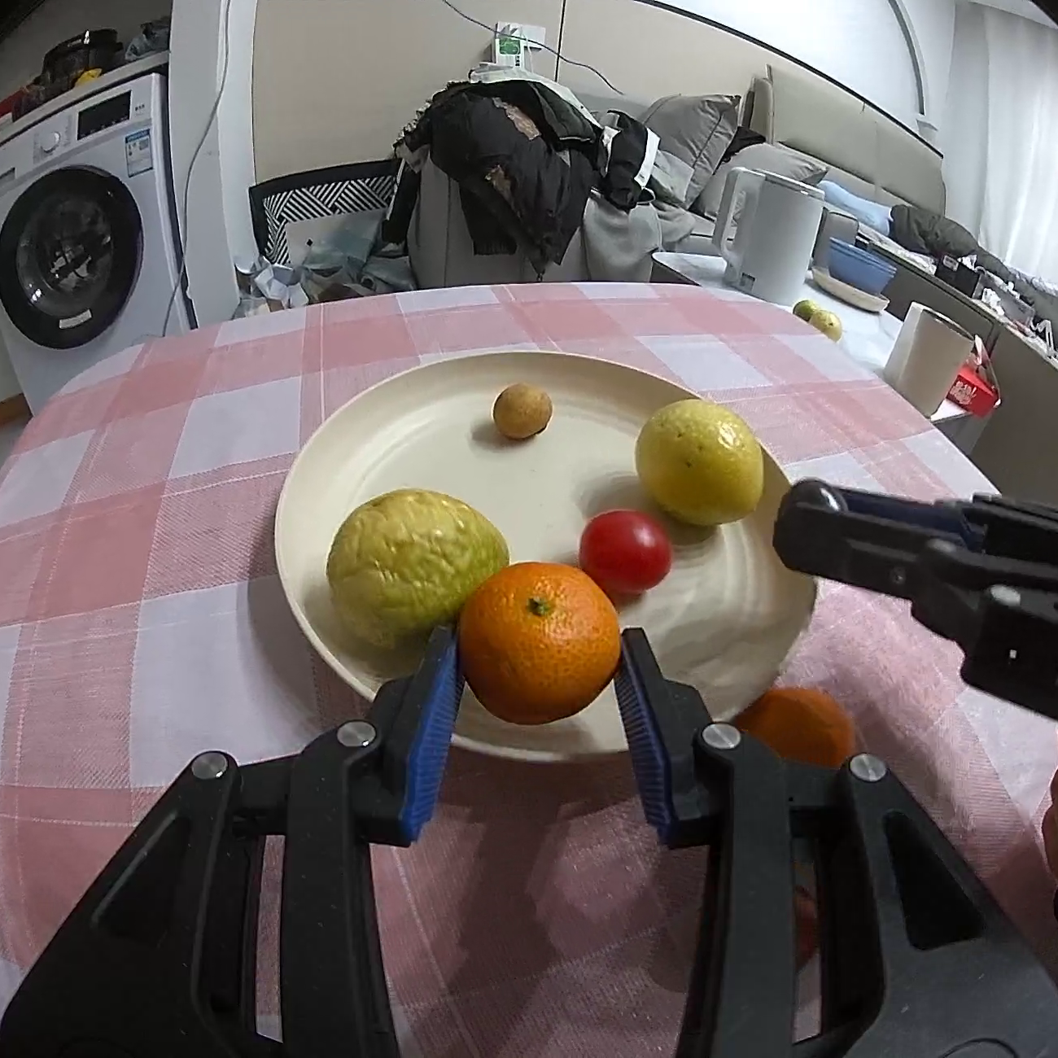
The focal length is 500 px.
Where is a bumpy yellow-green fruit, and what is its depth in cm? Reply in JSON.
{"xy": [413, 570], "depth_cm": 12.1}
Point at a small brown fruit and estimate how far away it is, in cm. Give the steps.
Pixel: (522, 411)
Endpoints: (505, 437), (536, 388)
Size in pixels = √((536 - 505)² + (437 - 388)²) = 58 px
Actual size ≈ 2.6 cm
Distance = focal length · actual size / size in pixels = 500 · 2.6 / 58 = 22.4 cm
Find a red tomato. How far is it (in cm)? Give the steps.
Pixel: (625, 552)
Endpoints: (591, 518), (658, 584)
Size in pixels = √((658 - 591)² + (584 - 518)²) = 94 px
Actual size ≈ 3.1 cm
Distance = focal length · actual size / size in pixels = 500 · 3.1 / 94 = 16.5 cm
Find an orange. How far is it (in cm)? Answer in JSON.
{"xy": [539, 642], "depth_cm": 10.2}
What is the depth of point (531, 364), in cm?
24.2
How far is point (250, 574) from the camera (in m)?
0.17
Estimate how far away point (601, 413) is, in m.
0.24
